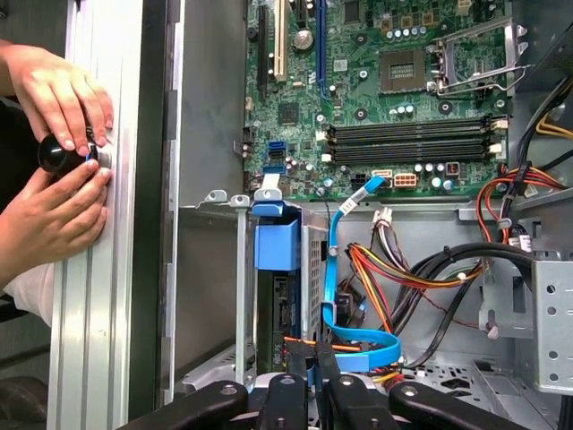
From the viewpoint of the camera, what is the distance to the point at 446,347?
322 millimetres

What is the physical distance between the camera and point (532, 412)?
0.759 ft

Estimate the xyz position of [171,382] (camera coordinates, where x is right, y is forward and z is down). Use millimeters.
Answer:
(-69, 212, 98)

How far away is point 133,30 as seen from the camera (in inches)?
17.50

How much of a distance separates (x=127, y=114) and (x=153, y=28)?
248 millimetres

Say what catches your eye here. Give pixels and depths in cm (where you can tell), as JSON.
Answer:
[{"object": "disk", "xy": [285, 309], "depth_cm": 21.0}, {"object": "blue data cable", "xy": [384, 339]}]

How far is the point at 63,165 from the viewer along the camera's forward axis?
1.327 ft

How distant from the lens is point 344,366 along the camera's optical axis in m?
0.157

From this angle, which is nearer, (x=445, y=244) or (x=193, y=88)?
(x=193, y=88)

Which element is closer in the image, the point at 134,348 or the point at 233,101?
the point at 134,348

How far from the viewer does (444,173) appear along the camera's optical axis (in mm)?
314

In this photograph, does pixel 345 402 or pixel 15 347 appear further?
pixel 15 347

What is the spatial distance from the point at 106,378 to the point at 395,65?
47.7 centimetres

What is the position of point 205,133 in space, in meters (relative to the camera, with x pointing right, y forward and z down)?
(-0.070, 0.304, -0.074)

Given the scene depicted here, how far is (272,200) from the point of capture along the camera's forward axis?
209 mm

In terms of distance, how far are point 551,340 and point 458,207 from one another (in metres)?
0.174

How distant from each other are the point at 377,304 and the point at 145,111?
213mm

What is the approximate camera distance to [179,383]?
21.8 centimetres
